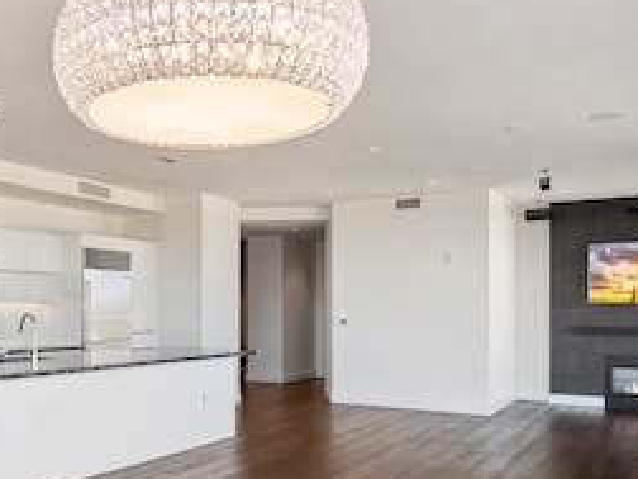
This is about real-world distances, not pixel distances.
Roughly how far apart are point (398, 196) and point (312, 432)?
3840mm

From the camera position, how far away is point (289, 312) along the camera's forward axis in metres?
13.2

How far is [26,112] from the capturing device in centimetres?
533

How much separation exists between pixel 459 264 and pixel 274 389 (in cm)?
375

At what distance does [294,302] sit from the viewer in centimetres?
1337

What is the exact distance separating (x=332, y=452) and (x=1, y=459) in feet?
10.7

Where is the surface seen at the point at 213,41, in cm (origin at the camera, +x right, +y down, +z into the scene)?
(-31, -55, 204)

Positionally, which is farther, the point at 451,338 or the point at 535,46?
the point at 451,338

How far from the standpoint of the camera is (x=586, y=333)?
10.9 meters

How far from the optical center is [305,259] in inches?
544

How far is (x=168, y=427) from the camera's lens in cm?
608

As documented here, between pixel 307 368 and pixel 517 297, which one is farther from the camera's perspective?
pixel 307 368

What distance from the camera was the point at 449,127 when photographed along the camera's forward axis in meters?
6.56

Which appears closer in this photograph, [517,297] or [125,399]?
[125,399]

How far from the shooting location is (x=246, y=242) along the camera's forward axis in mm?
13542

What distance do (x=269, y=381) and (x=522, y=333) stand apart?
162 inches

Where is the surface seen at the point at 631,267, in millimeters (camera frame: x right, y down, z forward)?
(3998, 445, 10869)

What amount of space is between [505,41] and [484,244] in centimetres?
549

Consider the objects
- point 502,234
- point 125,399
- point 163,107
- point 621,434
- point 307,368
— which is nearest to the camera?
point 163,107

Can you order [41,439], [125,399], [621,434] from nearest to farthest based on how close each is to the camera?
[41,439], [125,399], [621,434]

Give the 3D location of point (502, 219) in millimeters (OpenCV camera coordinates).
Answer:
(2322, -218, 10568)

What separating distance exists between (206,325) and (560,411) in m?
4.77

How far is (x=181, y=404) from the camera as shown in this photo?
629 cm
